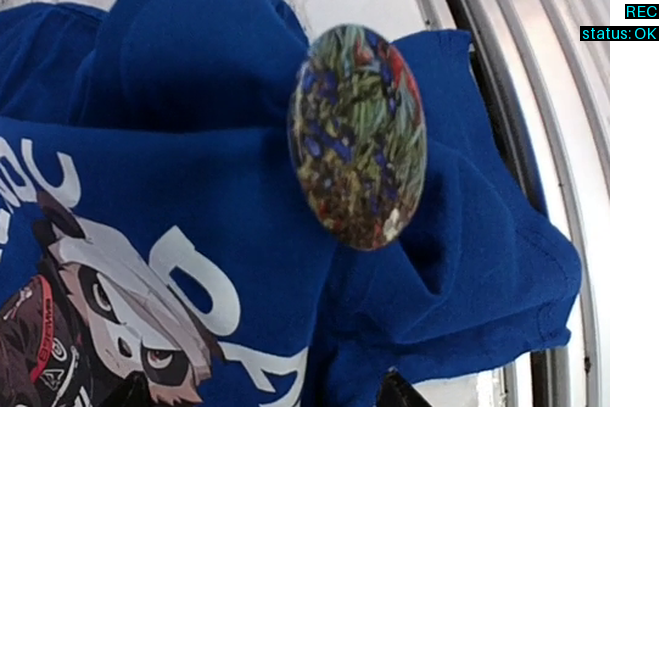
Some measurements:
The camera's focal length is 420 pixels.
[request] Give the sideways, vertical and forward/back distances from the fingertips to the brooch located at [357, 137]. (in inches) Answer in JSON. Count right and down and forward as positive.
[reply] {"right_in": 0.6, "down_in": -2.5, "forward_in": 0.3}
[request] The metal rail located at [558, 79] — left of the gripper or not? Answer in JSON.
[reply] {"answer": false}
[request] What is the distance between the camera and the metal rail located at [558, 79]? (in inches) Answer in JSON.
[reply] {"answer_in": 6.7}
